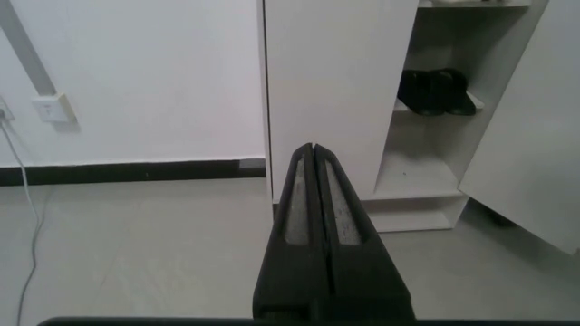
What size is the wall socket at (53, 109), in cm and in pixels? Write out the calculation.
Physical size ≈ 6.7 cm
Edges: (51, 96), (55, 121)
Size in pixels = √((55 − 51)² + (121 − 96)²) = 25 px
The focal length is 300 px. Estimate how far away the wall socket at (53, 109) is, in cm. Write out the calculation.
Distance = focal length × physical size ÷ size in pixels = 300 × 6.7 ÷ 25 = 80.4 cm
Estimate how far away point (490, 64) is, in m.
0.616
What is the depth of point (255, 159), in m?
0.909
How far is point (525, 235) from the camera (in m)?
0.794
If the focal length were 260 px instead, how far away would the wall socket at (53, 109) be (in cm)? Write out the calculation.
Distance = focal length × physical size ÷ size in pixels = 260 × 6.7 ÷ 25 = 69.7 cm
